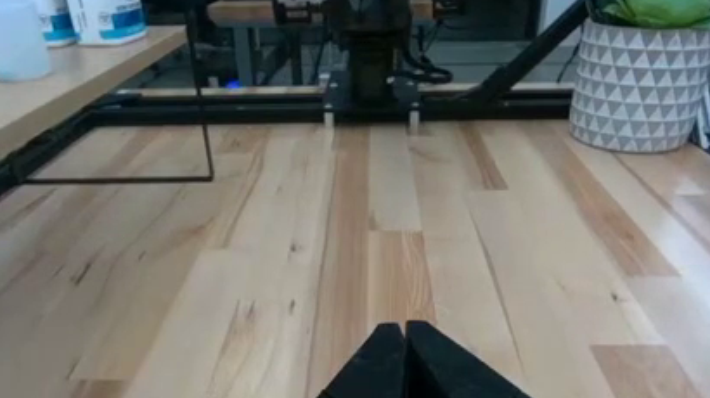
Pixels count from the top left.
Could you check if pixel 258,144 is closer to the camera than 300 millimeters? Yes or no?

No

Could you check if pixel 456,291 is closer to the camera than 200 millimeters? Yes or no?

No

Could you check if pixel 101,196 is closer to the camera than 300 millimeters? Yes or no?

No

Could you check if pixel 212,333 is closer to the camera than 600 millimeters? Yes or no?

Yes

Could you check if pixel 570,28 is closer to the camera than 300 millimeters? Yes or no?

No

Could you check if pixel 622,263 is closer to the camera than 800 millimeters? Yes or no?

Yes

